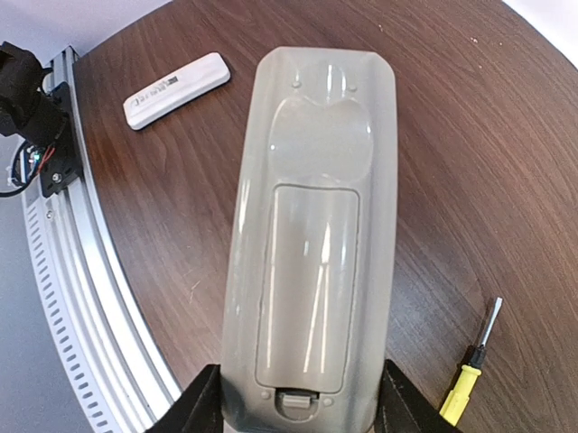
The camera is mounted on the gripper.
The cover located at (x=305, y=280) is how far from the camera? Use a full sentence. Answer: The cover located at (x=305, y=280) has a depth from the camera of 81 millimetres.
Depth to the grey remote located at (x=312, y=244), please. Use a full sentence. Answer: The estimated depth of the grey remote located at (x=312, y=244) from the camera is 82 millimetres.
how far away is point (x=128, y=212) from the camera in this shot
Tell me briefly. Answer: Looking through the camera, point (x=128, y=212) is about 290 millimetres away.
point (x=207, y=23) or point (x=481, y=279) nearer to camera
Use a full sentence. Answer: Looking at point (x=207, y=23) and point (x=481, y=279), what sits nearer the lens is point (x=481, y=279).
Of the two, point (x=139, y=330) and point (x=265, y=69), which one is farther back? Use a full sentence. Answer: Between point (x=139, y=330) and point (x=265, y=69), the greater distance from the camera belongs to point (x=139, y=330).
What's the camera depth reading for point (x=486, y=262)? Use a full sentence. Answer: The distance between the camera and point (x=486, y=262) comes out to 249 millimetres.
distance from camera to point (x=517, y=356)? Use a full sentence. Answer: The estimated depth of point (x=517, y=356) from the camera is 218 millimetres.
